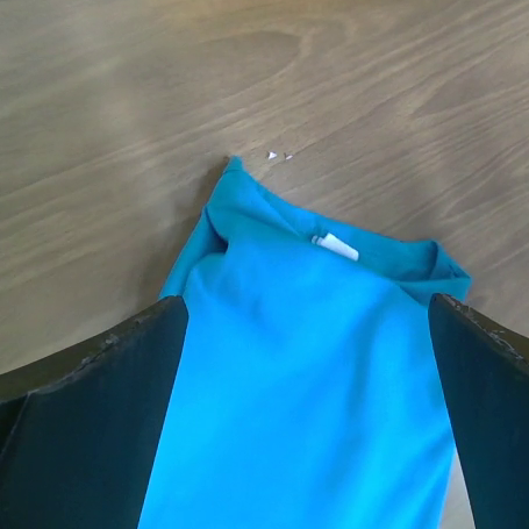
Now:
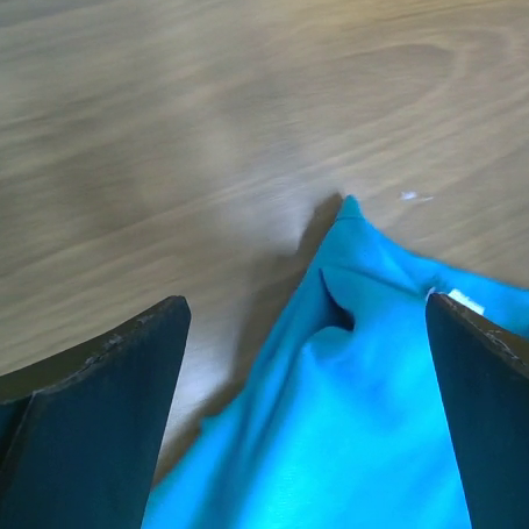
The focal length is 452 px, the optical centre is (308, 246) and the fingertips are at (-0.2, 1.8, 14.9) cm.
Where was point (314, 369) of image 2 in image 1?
[199, 296]
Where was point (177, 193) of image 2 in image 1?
[69, 158]
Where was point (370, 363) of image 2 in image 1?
[258, 295]
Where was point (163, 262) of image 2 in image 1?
[61, 215]
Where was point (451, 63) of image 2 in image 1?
[297, 45]
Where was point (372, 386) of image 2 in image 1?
[261, 314]
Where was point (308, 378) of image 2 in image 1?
[195, 304]
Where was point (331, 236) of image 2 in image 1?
[220, 187]
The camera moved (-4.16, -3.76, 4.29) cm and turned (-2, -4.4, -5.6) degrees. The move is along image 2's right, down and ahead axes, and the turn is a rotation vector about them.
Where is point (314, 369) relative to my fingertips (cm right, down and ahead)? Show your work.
In image 1: (199, 296)
Lens distortion: small
Corrected for the turn = (199, 296) rotated by (2, 4.4, 5.6) degrees = (232, 270)
Disparity in y = 270 − 369 = -99 px
Pixels from centre = 270 − 246 = 24 px
Depth = (focal length × move down − pixels from centre × move ahead) / disparity = (452 × (-3.76) − 24 × 4.29) / (-99) = (-1699.52 − 102.96) / (-99) = -1802.48 / (-99) = 18.2 cm
Right of the camera = (x − centre x) × depth / focal length = (314 − 308) × 18.2 / 452 = 0.2 cm
Down from the camera = (y − centre y) × depth / focal length = (369 − 246) × 18.2 / 452 = 5.0 cm
Offset = (right, down, depth) − fingertips = (0.2, 5.0, 18.2) − (-0.2, 1.8, 14.9) = (0.4, 3.2, 3.3) cm
Between the fingers? no
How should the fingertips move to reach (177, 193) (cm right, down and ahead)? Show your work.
In image 1: (69, 158)
Lens distortion: small
Corrected for the turn = (69, 158) rotated by (2, 4.4, 5.6) degrees = (120, 124)
Disparity in y = 124 − 193 = -69 px
Pixels from centre = 124 − 246 = -122 px
Depth = (focal length × move down − pixels from centre × move ahead) / disparity = (452 × (-3.76) − (-122) × 4.29) / (-69) = (-1699.52 − (-523.38)) / (-69) = -1176.14 / (-69) = 17.0 cm
Right of the camera = (x − centre x) × depth / focal length = (177 − 308) × 17.0 / 452 = -4.9 cm
Down from the camera = (y − centre y) × depth / focal length = (193 − 246) × 17.0 / 452 = -2.0 cm
Offset = (right, down, depth) − fingertips = (-4.9, -2.0, 17.0) − (-0.2, 1.8, 14.9) = (-4.7, -3.8, 2.1) cm
Between the fingers? no
